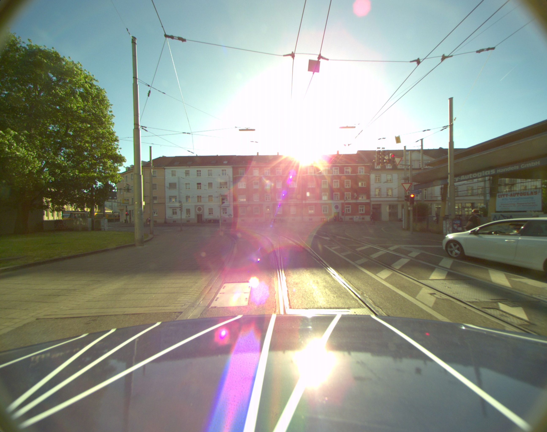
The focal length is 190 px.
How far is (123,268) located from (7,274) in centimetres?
286

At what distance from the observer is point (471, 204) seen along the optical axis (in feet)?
167

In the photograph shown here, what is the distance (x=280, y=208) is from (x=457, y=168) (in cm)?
3952

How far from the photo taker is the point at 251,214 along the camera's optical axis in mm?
50633

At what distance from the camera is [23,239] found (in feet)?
43.1

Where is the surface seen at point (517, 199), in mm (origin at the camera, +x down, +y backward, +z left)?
(-1919, -19652, -24872)

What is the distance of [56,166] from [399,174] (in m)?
61.4

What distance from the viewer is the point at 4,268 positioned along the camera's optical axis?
6.42 metres

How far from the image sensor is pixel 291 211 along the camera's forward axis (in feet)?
167

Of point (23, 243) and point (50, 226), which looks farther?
point (50, 226)

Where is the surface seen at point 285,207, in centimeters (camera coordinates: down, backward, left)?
(-293, -5059, -299)

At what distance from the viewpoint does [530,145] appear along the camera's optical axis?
8783mm

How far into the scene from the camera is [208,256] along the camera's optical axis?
324 inches

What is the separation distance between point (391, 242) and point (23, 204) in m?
29.3

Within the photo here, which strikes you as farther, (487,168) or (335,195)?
(335,195)

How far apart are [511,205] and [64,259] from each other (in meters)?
35.7

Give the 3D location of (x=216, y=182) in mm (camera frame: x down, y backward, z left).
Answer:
(-9301, -50475, 15292)

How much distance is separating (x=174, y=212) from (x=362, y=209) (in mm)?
51684

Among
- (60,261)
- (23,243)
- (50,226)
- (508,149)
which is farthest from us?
(50,226)

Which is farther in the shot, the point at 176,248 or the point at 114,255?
the point at 176,248

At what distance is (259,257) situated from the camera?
25.6ft

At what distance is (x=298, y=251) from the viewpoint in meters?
8.95

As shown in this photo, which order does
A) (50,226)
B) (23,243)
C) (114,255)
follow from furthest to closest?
(50,226) > (23,243) > (114,255)
